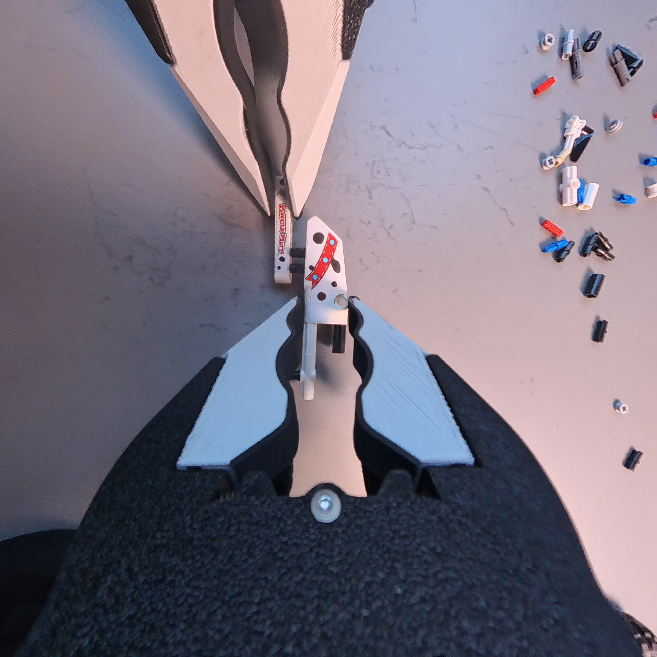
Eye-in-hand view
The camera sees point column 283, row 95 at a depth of 4.1 inches.
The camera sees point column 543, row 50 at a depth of 7.2 inches.
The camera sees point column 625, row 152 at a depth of 7.9 inches.
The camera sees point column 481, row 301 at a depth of 7.1 inches.
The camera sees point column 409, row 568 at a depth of 1.7 inches.
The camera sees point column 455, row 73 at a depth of 6.7 inches.
